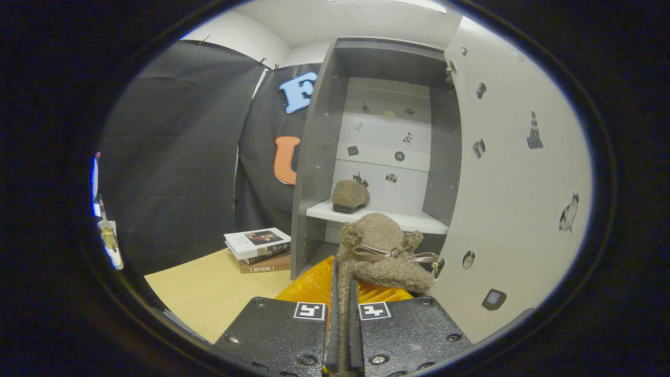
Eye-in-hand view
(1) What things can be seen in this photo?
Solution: There is a fuzzy brown toy with a ribbon, a stack of books, an open grey cabinet with a brown object on its shelf, blue and orange letters, black curtains, and walls with stickers.
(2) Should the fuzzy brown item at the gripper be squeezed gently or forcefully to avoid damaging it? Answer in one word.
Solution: gently
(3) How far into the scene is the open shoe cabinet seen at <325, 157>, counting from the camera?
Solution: 0.491 m
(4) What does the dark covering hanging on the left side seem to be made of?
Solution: black fabric
